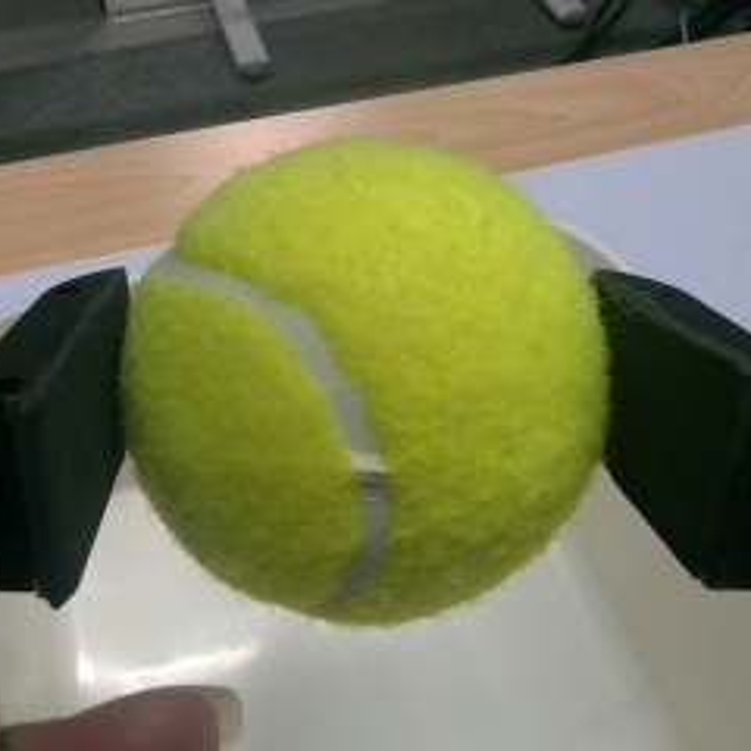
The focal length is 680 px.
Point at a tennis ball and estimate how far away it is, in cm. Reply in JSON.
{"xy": [364, 373], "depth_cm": 6.2}
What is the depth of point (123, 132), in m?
1.348
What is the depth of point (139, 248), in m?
0.332
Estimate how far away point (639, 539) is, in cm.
21.3
